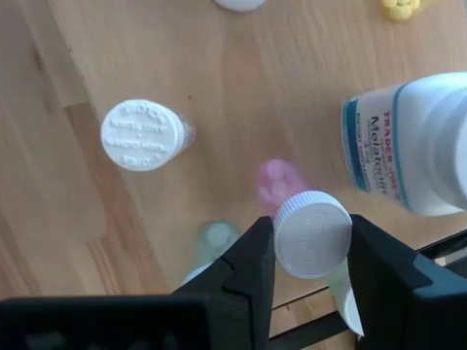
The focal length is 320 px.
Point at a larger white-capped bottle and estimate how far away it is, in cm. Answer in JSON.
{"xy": [450, 146], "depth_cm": 8.4}
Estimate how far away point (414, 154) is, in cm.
9.9
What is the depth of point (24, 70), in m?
0.255
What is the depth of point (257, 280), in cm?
6.5
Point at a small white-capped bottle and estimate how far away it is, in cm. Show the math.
Location: (311, 233)
Endpoints: (273, 225), (340, 205)
Span in pixels = √((340 - 273)² + (225 - 205)²) = 70 px
True span ≈ 2.2 cm
Depth = focal length × true span / span in pixels = 320 × 2.2 / 70 = 10.1 cm
